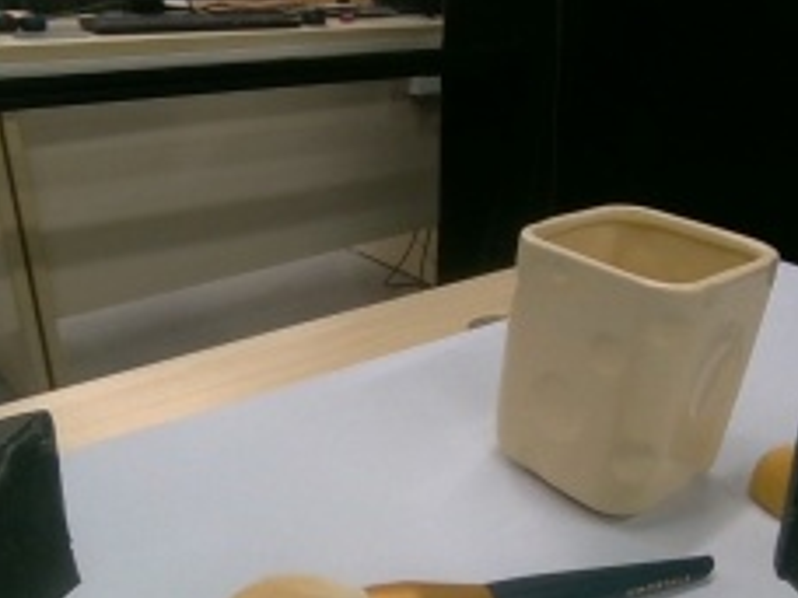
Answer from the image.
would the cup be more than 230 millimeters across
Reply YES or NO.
NO.

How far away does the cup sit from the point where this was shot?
267 millimeters from the camera.

